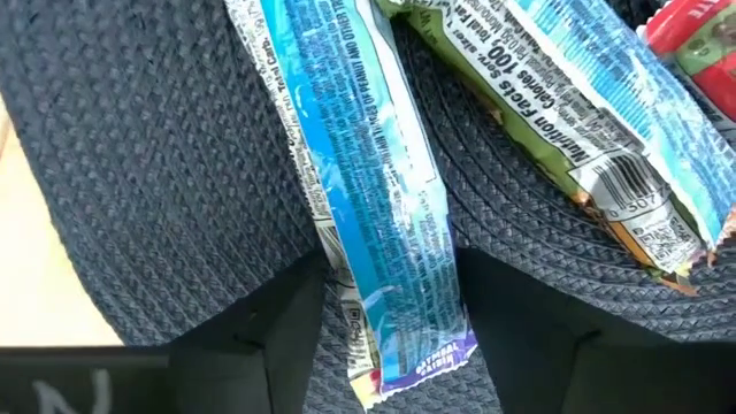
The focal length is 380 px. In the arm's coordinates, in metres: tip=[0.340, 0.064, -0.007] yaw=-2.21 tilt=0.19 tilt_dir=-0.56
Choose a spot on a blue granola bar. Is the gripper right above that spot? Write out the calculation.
Blue granola bar: pixel (368, 219)
Spot straight below the gripper: (401, 267)
Offset right in the image ≈ -0.010 m
Offset up in the image ≈ 0.019 m
Image right, in the arm's axes = (cos(yaw), sin(yaw)) = (cos(-2.21), sin(-2.21)) = (-0.597, -0.803)
Image up, in the arm's axes = (-sin(yaw), cos(yaw)) = (0.803, -0.597)
Move = offset right × image right + offset up × image up = -0.010 × (-0.597, -0.803) + 0.019 × (0.803, -0.597) = (0.021, -0.003) m
Target = tip + move = (0.340, 0.064) + (0.021, -0.003) = (0.361, 0.061) m
Distance to move = √(0.021² + (-0.003)²) = 0.021 m
Lined up (within 0.02 m)? 0.021 ≥ 0.02, so no
